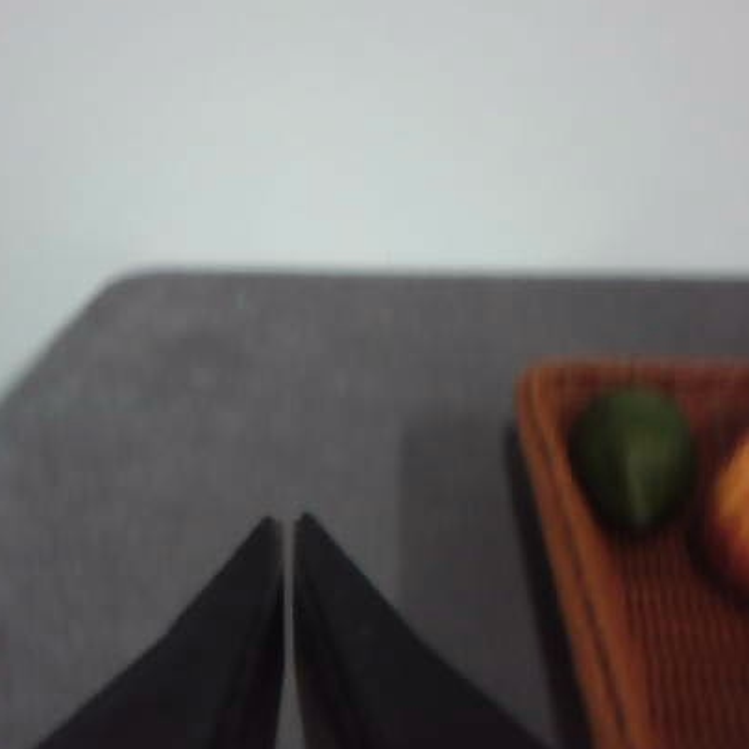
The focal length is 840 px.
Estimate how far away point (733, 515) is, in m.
0.346
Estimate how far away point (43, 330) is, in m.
0.802
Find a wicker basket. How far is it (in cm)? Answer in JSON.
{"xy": [675, 657], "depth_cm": 34.0}
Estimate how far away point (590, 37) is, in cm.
65.1
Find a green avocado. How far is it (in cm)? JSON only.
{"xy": [631, 439], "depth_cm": 39.4}
